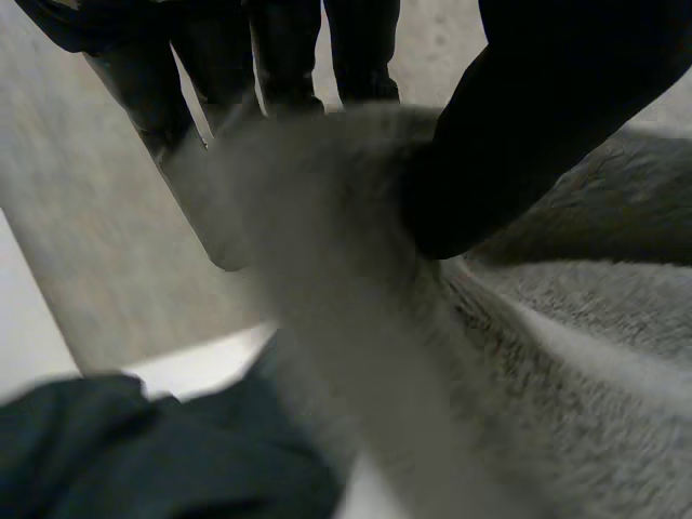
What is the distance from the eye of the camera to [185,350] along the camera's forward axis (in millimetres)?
671

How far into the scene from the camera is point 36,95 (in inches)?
22.62

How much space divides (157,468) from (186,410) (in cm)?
9.5

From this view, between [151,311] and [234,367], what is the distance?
19.0cm

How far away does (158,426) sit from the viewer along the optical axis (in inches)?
15.44

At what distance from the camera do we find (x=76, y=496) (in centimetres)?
30.6

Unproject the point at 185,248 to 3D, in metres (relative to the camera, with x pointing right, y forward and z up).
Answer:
(-0.248, 0.649, 0.023)

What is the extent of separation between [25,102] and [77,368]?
0.392 meters

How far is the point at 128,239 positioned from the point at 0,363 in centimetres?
22.8

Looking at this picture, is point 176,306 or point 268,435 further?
point 176,306

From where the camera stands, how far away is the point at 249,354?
1.981 feet

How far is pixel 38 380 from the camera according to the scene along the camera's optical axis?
23.46 inches

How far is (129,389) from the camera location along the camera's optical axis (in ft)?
1.426

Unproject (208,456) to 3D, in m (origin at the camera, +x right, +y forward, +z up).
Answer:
(-0.108, 0.327, -0.150)

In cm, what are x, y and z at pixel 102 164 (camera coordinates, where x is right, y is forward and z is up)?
(-35.2, 60.6, 14.1)

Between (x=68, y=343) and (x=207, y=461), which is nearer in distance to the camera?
(x=207, y=461)

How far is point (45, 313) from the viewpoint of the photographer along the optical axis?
0.618 meters

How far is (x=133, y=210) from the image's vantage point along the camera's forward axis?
2.053 ft

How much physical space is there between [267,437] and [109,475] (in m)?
0.123

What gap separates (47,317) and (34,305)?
0.025m

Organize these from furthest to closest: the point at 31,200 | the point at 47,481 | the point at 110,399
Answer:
the point at 31,200 > the point at 110,399 > the point at 47,481

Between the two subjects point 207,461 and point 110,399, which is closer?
point 207,461

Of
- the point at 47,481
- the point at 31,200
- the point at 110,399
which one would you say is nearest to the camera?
the point at 47,481
